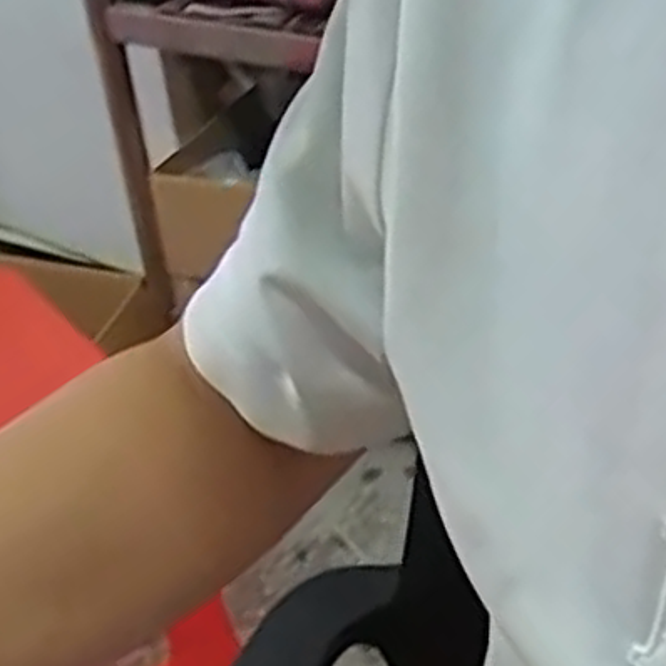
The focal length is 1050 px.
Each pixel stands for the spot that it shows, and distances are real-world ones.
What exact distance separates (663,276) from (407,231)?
0.06 m

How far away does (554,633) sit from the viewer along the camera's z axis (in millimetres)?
231

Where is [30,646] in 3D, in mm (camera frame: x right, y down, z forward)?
(-88, 91, 311)

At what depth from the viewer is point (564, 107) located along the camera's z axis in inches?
8.18

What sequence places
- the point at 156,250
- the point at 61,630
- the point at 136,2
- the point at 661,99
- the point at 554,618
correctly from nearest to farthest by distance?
the point at 661,99
the point at 554,618
the point at 61,630
the point at 136,2
the point at 156,250

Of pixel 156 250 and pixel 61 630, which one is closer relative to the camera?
pixel 61 630

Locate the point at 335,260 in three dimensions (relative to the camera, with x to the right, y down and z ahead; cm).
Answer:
(0.1, -2.0, 28.8)

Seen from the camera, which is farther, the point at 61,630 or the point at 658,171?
the point at 61,630

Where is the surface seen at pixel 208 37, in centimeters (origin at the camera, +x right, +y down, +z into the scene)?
(-13.8, -32.8, 115.0)

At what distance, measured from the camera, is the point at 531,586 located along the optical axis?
23.4 centimetres

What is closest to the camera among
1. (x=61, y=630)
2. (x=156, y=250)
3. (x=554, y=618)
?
(x=554, y=618)

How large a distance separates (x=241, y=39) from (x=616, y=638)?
1035 millimetres

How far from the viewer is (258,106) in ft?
4.35

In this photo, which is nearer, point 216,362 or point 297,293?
point 297,293

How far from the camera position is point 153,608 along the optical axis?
34.5 cm

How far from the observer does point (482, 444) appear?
236 millimetres

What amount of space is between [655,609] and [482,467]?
0.152 ft

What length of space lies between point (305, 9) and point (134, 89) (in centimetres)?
28.5

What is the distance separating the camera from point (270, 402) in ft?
1.09

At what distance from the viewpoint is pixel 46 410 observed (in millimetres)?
349

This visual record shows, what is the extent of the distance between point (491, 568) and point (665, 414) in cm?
6.1

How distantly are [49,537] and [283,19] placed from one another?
0.91 metres

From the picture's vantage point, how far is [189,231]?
1.27 meters
